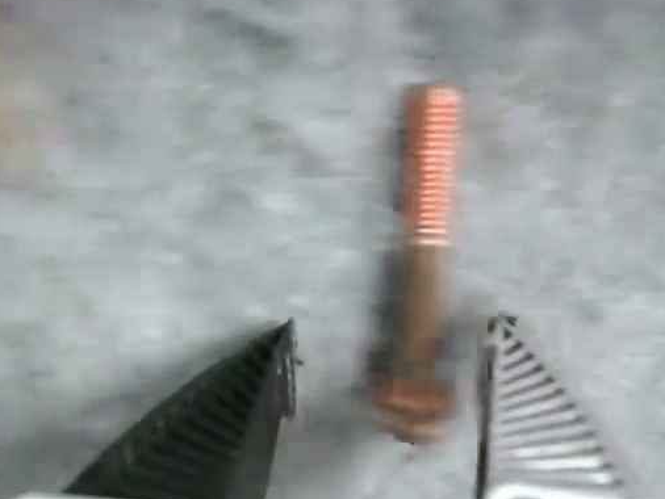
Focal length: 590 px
- pixel [659, 66] depth estimate: 12 centimetres
- depth at pixel [204, 41]: 11 centimetres
- d(pixel [555, 95], pixel [442, 166]): 3 centimetres
- camera depth of pixel [651, 254]: 14 centimetres
- pixel [442, 166] range from camera: 12 centimetres
- farther from viewpoint pixel [518, 306] vs pixel [555, 95]: Pixel [518, 306]
- pixel [214, 204] depth (from camera): 12 centimetres
